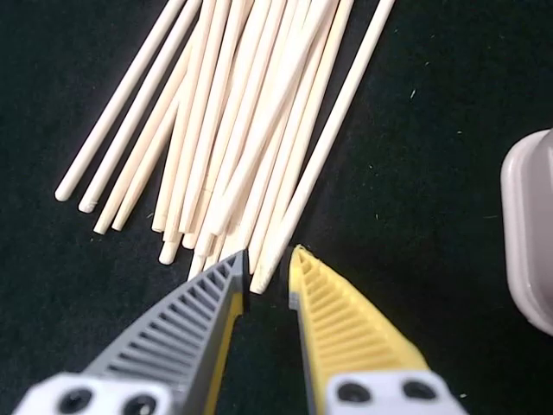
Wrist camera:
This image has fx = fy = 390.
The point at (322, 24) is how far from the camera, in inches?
6.3 in
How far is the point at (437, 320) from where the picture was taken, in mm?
135 mm
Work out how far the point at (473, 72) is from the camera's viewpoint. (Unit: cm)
15.0 cm
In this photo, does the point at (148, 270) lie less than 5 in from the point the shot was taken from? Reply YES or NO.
NO
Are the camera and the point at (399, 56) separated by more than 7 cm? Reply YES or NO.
YES
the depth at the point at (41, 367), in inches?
6.0 in
